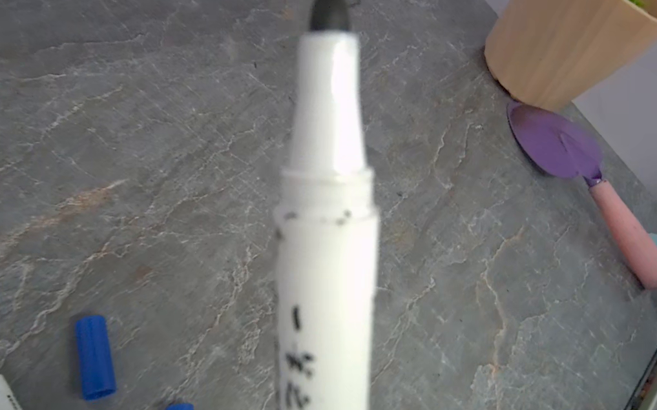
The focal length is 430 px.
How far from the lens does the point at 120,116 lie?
0.270m

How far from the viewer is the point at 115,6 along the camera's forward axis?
314 millimetres

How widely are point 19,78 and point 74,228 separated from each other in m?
0.099

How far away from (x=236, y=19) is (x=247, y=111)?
0.090 metres

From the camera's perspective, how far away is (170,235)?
0.798ft

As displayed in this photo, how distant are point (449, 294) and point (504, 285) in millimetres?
55

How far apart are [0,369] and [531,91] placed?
481 mm

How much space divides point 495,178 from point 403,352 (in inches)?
7.67

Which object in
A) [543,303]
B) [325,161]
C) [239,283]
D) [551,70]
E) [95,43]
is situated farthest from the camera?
[551,70]

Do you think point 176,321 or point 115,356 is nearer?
point 115,356

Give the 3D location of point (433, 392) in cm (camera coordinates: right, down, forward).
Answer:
(6.4, 10.8, 26.2)

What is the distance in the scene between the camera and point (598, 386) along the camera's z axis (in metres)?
0.322

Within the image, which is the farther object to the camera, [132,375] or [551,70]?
[551,70]

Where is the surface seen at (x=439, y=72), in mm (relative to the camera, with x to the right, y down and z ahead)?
(108, -119, 447)

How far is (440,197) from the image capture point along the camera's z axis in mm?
354

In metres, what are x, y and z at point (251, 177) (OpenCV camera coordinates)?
(-0.051, -0.016, 0.288)

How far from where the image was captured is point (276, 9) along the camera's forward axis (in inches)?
15.34

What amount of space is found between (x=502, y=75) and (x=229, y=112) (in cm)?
30.5

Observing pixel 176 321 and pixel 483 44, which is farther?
pixel 483 44

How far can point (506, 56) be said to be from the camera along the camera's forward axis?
0.466 m

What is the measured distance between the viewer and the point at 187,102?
0.297 metres

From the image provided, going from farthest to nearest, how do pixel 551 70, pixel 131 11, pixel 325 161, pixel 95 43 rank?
pixel 551 70 → pixel 131 11 → pixel 95 43 → pixel 325 161

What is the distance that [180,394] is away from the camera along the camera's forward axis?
0.203 metres
